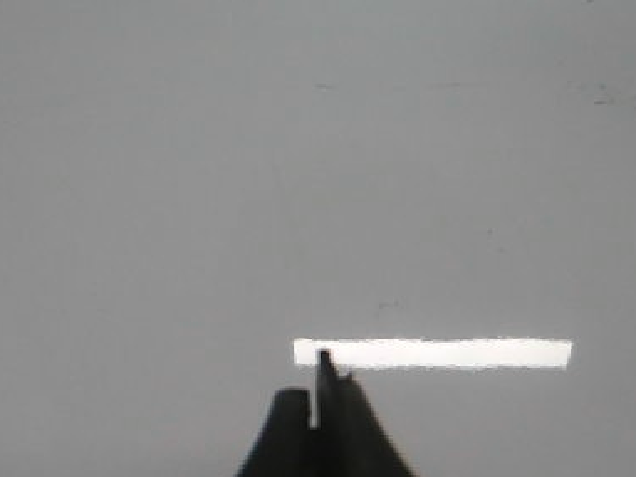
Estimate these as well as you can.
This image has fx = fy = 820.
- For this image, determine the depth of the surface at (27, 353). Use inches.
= 13.9
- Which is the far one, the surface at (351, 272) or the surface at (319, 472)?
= surface at (351, 272)
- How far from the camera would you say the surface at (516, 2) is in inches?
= 14.6
